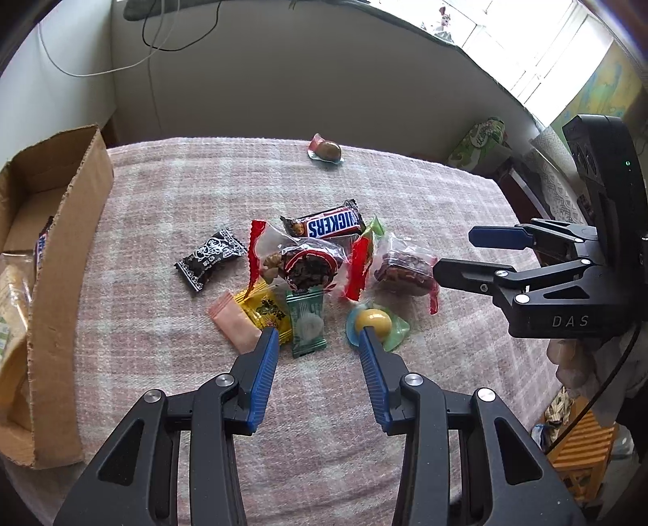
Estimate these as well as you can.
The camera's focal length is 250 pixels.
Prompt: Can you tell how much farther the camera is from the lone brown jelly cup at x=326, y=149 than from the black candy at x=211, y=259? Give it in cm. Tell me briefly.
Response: 8.5 cm.

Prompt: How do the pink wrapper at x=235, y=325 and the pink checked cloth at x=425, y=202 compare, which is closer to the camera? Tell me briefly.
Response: The pink wrapper, by the look of it.

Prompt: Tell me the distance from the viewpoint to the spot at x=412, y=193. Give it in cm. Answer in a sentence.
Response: It's 27.8 cm away.

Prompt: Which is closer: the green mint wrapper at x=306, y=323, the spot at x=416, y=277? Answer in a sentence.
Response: The green mint wrapper at x=306, y=323 is nearer.

